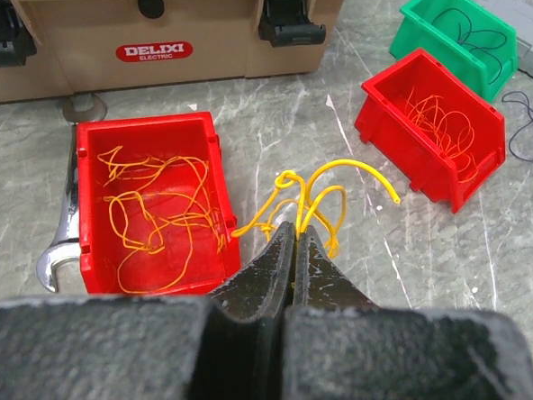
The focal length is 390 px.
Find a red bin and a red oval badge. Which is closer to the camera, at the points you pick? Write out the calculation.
Red bin: pixel (451, 120), depth ≈ 51.2 cm
Red oval badge: pixel (151, 52), depth ≈ 42.1 cm
Comparison: 42.1 < 51.2
Closer: red oval badge
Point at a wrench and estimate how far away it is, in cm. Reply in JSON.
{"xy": [64, 251], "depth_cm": 36.2}
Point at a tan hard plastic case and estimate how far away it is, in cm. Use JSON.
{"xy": [75, 3], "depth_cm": 33.8}
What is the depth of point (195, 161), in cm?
43.1
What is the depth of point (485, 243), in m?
0.475
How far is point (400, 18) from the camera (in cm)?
64.9
